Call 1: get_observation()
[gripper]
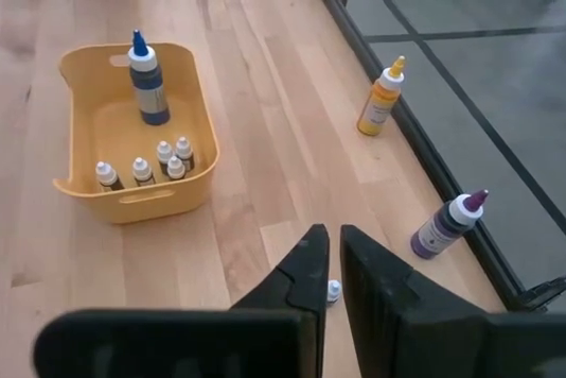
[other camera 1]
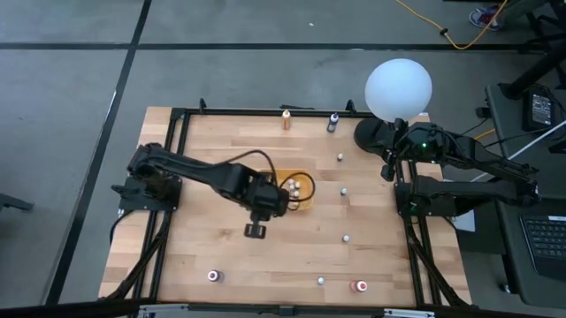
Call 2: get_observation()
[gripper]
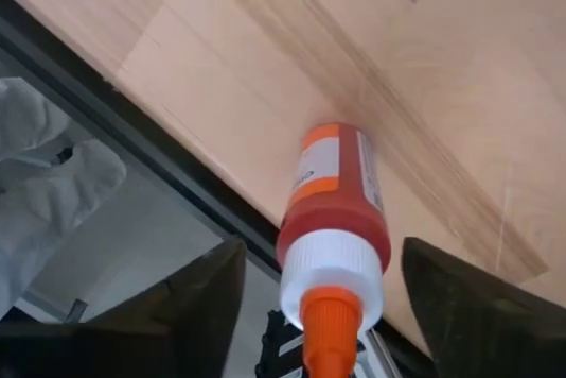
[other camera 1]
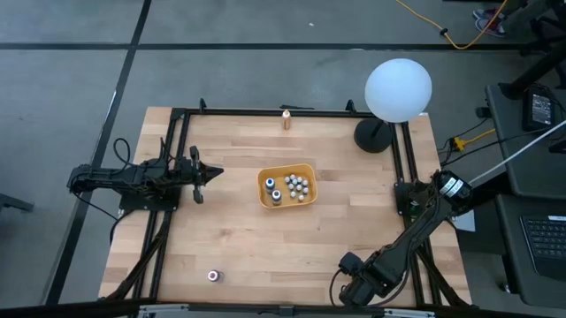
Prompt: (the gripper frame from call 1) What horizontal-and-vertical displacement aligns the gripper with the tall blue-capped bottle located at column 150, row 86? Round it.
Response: 18 centimetres to the left and 3 centimetres up

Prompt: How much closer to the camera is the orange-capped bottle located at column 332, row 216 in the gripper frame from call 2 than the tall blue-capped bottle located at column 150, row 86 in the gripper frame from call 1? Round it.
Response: 30 centimetres

